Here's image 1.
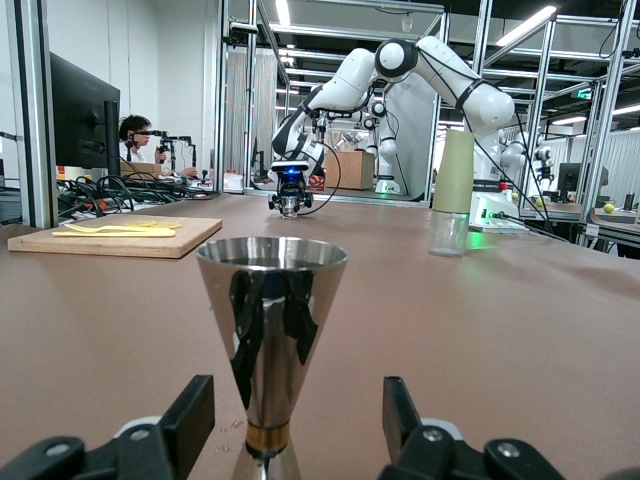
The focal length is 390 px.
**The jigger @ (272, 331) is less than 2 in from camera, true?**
nope

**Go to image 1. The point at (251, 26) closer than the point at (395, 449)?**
nope

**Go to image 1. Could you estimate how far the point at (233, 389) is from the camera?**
Estimated at 9.7 in.

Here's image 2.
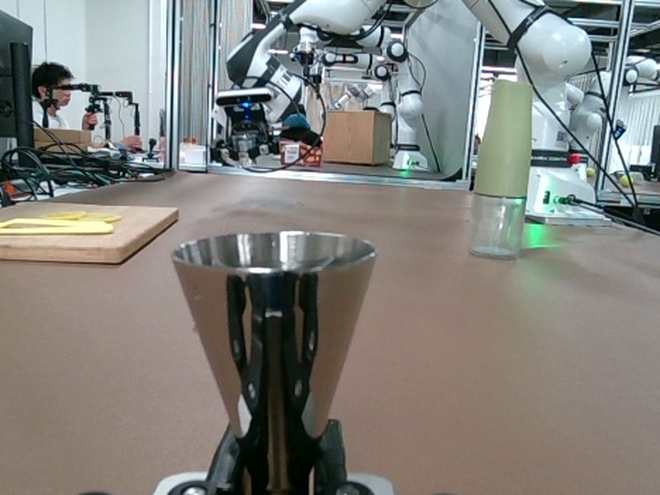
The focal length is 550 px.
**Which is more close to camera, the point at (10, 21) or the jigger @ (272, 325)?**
That would be the jigger @ (272, 325).

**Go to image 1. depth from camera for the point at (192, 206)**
About 50.6 in from the camera.

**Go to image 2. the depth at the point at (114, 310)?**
Its depth is about 16.7 in.

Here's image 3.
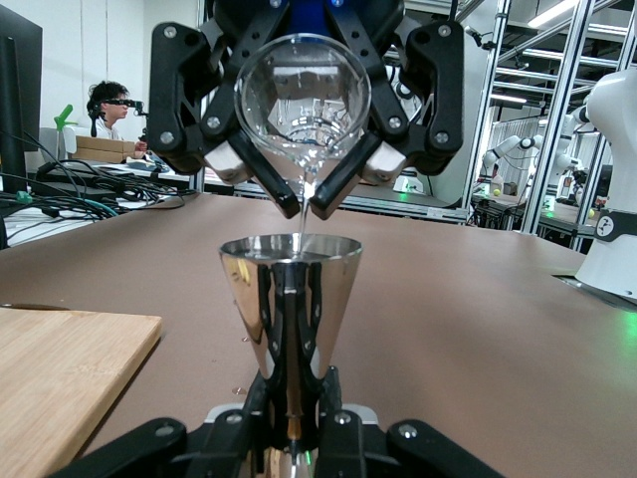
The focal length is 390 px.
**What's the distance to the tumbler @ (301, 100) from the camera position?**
It's roughly 7.6 in from the lens.

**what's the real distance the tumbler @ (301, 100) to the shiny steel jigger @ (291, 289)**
Looks like 4.7 in.

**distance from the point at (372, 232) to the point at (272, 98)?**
About 33.7 in apart.

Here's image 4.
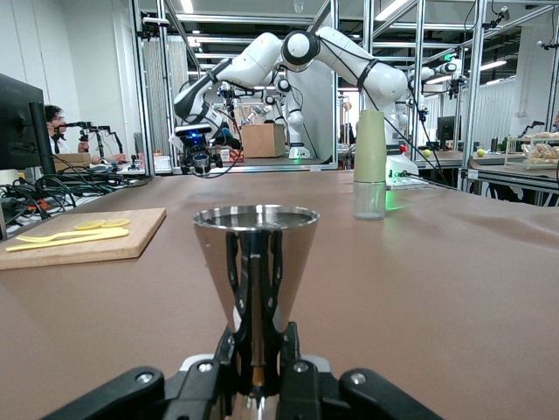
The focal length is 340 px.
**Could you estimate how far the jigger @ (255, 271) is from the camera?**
The jigger @ (255, 271) sits about 4.3 in away.

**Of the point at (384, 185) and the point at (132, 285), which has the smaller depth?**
Going with the point at (132, 285).

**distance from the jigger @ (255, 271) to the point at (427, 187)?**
~46.6 in

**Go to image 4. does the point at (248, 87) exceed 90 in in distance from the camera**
nope

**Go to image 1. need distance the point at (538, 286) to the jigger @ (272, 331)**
Somewhere around 21.8 in.

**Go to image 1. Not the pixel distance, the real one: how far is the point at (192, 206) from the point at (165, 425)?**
Looks like 49.0 in.

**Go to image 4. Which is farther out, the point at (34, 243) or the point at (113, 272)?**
The point at (34, 243) is further.

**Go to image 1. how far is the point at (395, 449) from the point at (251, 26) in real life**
Roughly 80.6 in.

